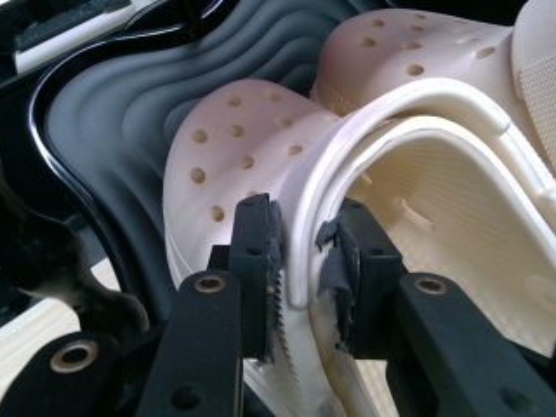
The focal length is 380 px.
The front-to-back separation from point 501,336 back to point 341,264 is 2.7 cm.
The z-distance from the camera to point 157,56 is 27.1 cm.
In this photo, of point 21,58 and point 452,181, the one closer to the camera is point 452,181.
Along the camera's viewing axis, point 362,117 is 8.6 cm out.
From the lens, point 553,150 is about 9.9 cm away.
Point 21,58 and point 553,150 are 140.4 cm apart.
